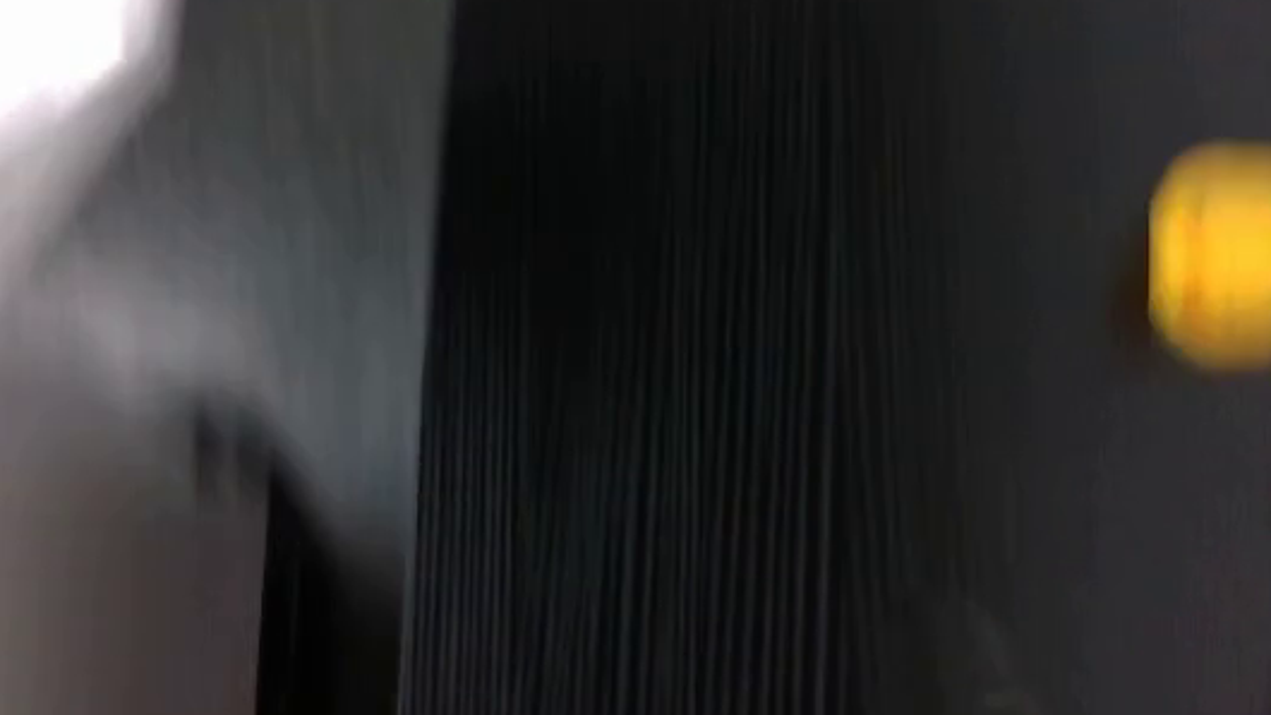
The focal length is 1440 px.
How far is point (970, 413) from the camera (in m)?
0.457
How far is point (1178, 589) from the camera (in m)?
0.441
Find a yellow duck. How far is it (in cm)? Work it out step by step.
Location: (1233, 255)
Endpoints: (1232, 142), (1232, 368)
Size in the image = 368 - 142 = 226 px
True size: about 7.7 cm
Depth = focal length * true size / size in the image = 1440 * 7.7 / 226 = 49.1 cm
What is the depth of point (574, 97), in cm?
48.6
